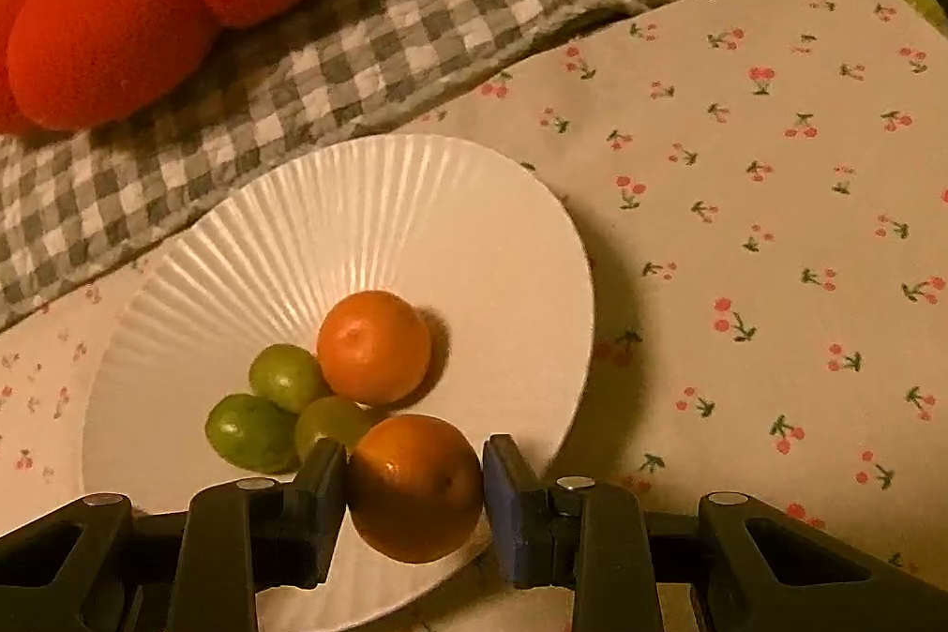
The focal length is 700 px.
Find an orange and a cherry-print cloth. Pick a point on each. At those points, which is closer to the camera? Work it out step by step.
Orange: pixel (413, 473), depth ≈ 13.0 cm
Cherry-print cloth: pixel (871, 311), depth ≈ 20.6 cm
Comparison: 13.0 < 20.6
Closer: orange
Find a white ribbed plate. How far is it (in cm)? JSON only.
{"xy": [443, 223], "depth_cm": 27.8}
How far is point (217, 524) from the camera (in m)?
0.084
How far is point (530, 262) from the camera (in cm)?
24.0
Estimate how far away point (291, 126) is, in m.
0.365
